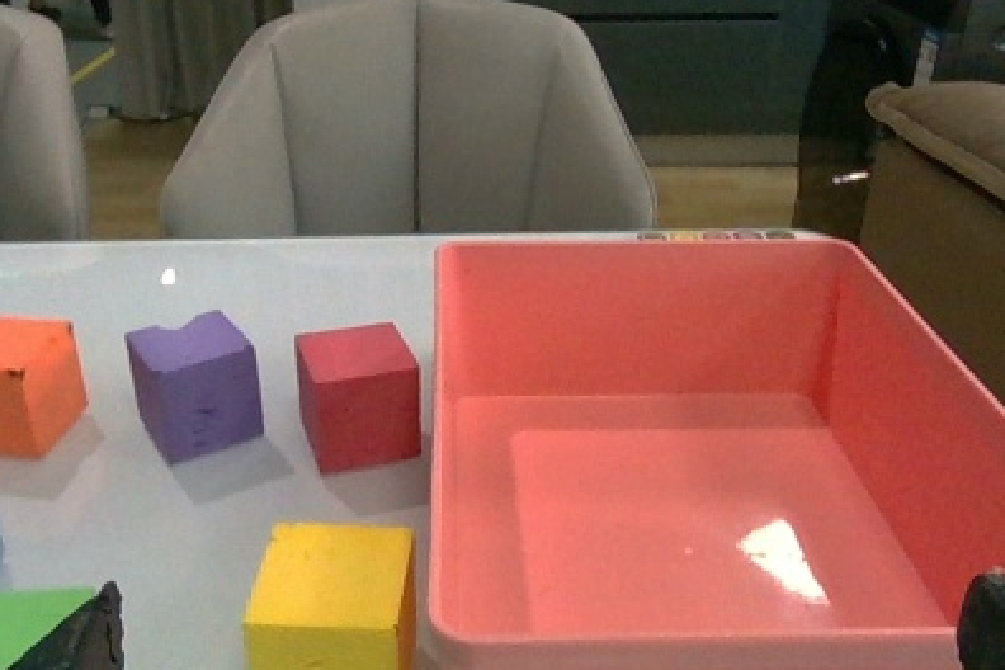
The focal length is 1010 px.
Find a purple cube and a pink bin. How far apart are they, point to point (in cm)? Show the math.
Purple cube: at (194, 371), depth ≈ 56.1 cm
Pink bin: at (729, 486), depth ≈ 55.7 cm
Offset across the image ≈ 30.3 cm
Depth offset = 56.1 - 55.7 = 0.4 cm
Distance = √(offset across the image² + depth offset²) = √(30.3² + 0.4²) = 30.3 cm
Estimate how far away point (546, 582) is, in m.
0.493
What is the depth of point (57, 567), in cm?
51.0
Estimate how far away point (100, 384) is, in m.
0.668
